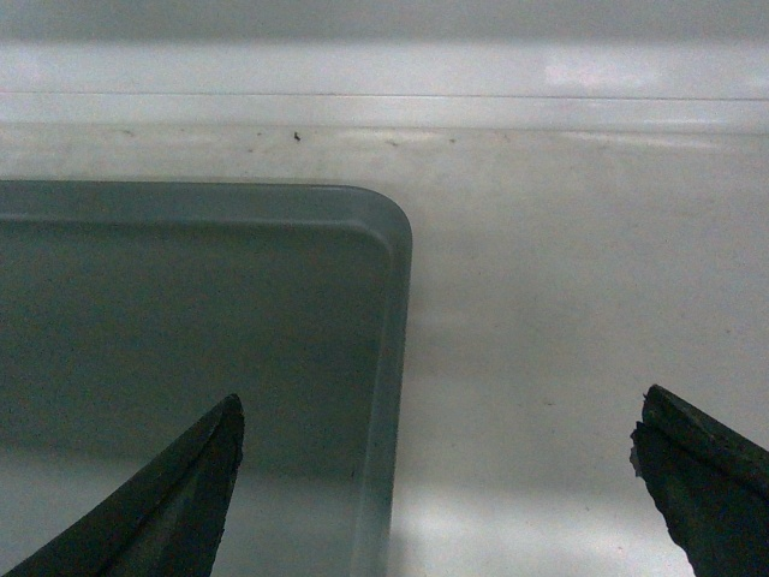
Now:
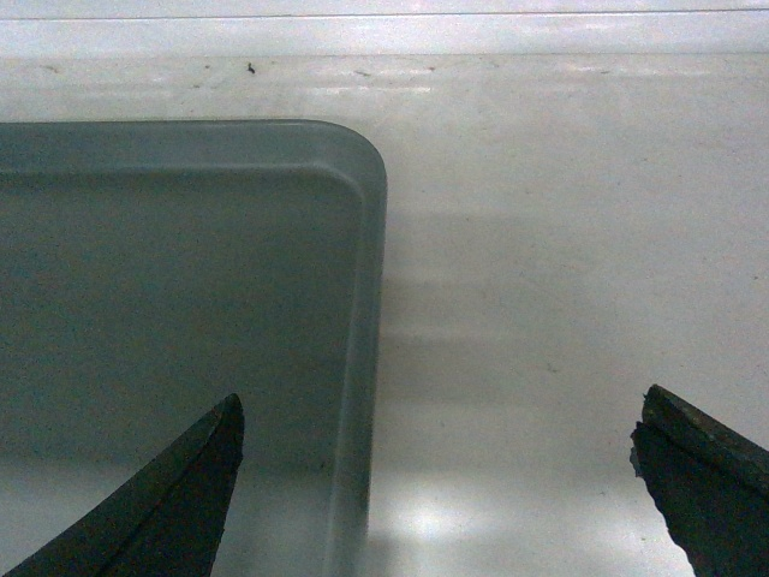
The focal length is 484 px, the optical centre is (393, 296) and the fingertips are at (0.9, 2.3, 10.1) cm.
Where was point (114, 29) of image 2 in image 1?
[184, 102]
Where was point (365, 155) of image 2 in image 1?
[394, 217]
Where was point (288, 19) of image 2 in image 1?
[332, 97]
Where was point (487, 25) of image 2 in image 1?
[500, 106]
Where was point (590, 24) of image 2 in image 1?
[591, 107]
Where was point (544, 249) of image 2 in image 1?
[545, 300]
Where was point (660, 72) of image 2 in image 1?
[651, 149]
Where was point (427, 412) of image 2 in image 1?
[439, 438]
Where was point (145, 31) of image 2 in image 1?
[210, 104]
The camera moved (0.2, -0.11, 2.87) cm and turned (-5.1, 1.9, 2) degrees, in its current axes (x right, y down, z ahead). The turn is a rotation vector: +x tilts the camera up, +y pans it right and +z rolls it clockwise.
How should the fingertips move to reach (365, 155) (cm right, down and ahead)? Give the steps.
Same point in image 1: (394, 217)
Lens distortion: small
Without the rotation = (394, 217) rotated by (5.1, -1.9, -2) degrees = (374, 172)
Shift in y = 172 − 155 = 17 px
Pixels from centre = 172 − 296 = -124 px
Depth = (focal length × move down − pixels from centre × move ahead) ÷ shift = (484 × (-0.11) − (-124) × 2.87) ÷ 17 = (-53.24 − (-355.88)) ÷ 17 = 302.64 ÷ 17 = 17.8 cm
Right of the camera = (x − centre x) × depth ÷ focal length = (365 − 393) × 17.8 ÷ 484 = -1.0 cm
Down from the camera = (y − centre y) × depth ÷ focal length = (155 − 296) × 17.8 ÷ 484 = -5.2 cm
Offset = (right, down, depth) − fingertips = (-1.0, -5.2, 17.8) − (0.9, 2.3, 10.1) = (-1.9, -7.5, 7.7) cm
If I closed now, would that point be between the fingertips? no
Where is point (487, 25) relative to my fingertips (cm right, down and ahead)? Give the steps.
Same point in image 1: (500, 106)
Lens distortion: small
Without the rotation = (500, 106) rotated by (5.1, -1.9, -2) degrees = (480, 52)
Shift in y = 52 − 25 = 27 px
Pixels from centre = 52 − 296 = -244 px
Depth = (focal length × move down − pixels from centre × move ahead) ÷ shift = (484 × (-0.11) − (-244) × 2.87) ÷ 27 = (-53.24 − (-700.28)) ÷ 27 = 647.04 ÷ 27 = 24.0 cm
Right of the camera = (x − centre x) × depth ÷ focal length = (487 − 393) × 24.0 ÷ 484 = 4.7 cm
Down from the camera = (y − centre y) × depth ÷ focal length = (25 − 296) × 24.0 ÷ 484 = -13.4 cm
Offset = (right, down, depth) − fingertips = (4.7, -13.4, 24.0) − (0.9, 2.3, 10.1) = (3.8, -15.7, 13.9) cm
If I closed now, would that point be between the fingertips? no
